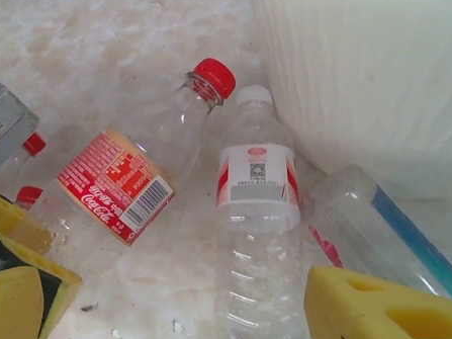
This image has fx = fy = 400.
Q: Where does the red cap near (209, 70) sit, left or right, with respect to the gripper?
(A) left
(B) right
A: (B)
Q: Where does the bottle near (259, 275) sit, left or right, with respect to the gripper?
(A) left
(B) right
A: (B)
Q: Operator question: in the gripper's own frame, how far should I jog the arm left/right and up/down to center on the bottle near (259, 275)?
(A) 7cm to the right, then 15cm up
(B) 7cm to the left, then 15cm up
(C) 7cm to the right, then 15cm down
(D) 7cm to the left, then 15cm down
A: (C)
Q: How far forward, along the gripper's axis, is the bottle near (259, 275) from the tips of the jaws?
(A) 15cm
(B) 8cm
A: (A)
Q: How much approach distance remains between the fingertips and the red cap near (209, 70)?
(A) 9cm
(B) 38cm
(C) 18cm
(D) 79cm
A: (C)
